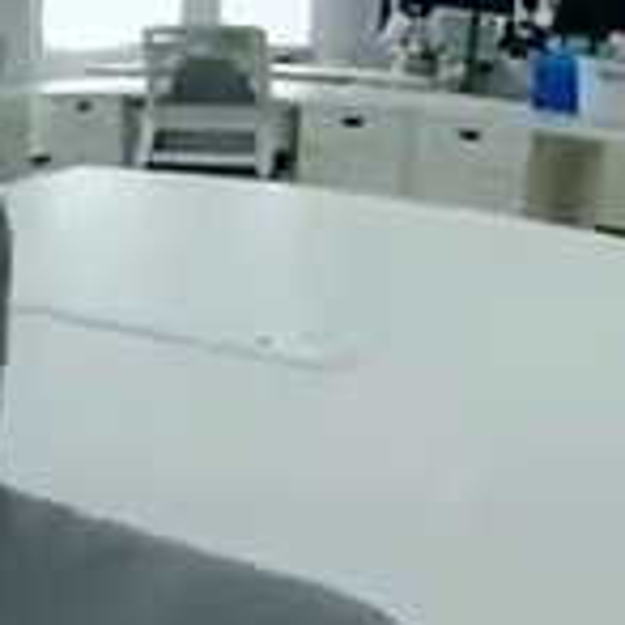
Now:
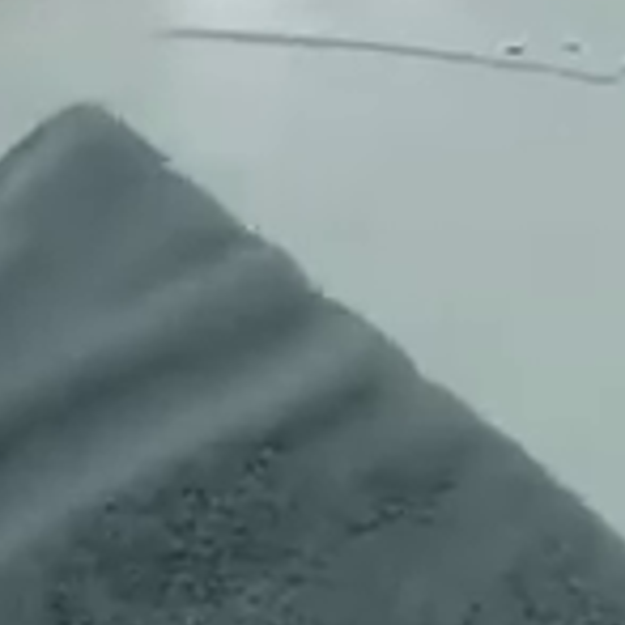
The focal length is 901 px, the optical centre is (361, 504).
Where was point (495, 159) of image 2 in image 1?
[217, 442]
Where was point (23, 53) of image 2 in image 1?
out of view
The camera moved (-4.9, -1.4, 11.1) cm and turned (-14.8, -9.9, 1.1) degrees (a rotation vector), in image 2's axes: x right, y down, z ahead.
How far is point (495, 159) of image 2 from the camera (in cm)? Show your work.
Same point in image 1: (217, 442)
Lens distortion: too large to triangulate
Depth by eye ≈ 32.8 cm
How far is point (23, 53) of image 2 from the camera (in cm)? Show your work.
Same point in image 1: out of view, so can't triangulate
Depth by eye ≈ 54.1 cm
